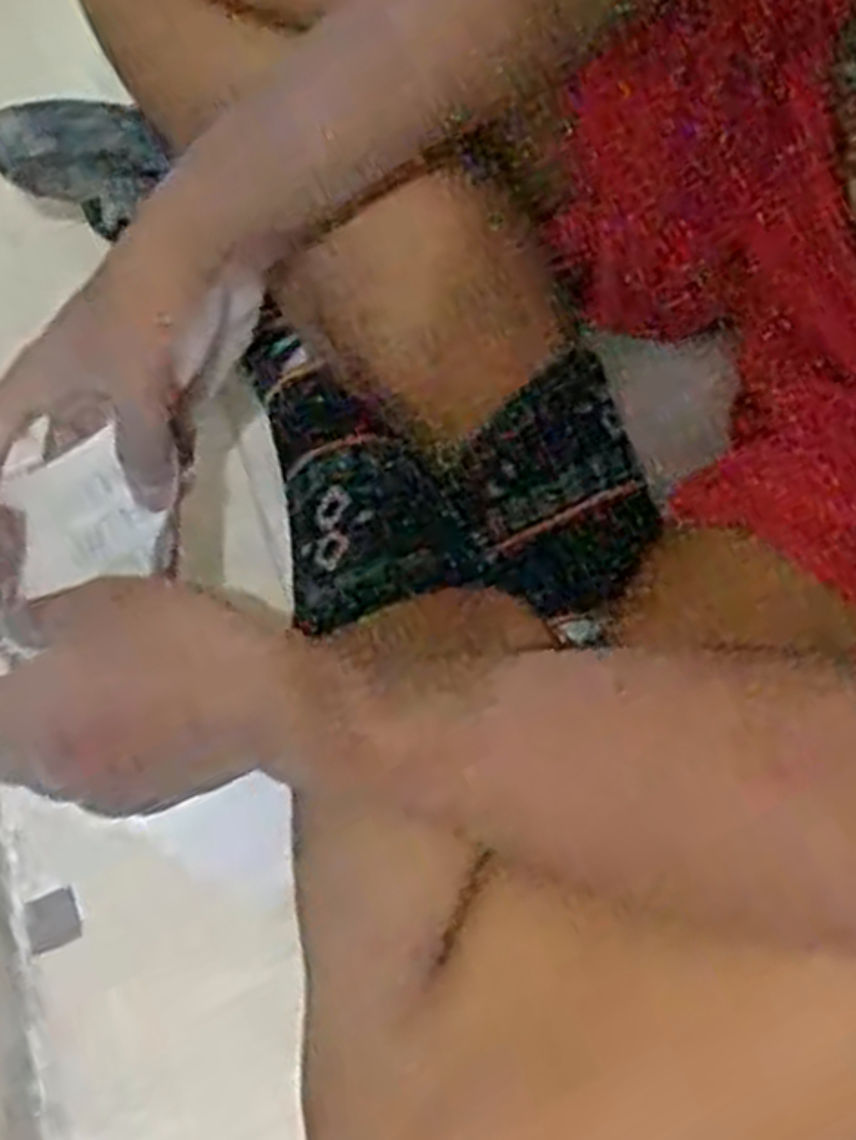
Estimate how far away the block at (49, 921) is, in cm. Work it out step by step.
Edges: (23, 929), (80, 911)
Physical span ≈ 2.8 cm
Span in pixels = √((80 − 23)² + (929 − 911)²) = 60 px
Focal length ≈ 1250 px
Distance from the camera = focal length × physical span / span in pixels = 1250 × 2.8 / 60 = 58.3 cm
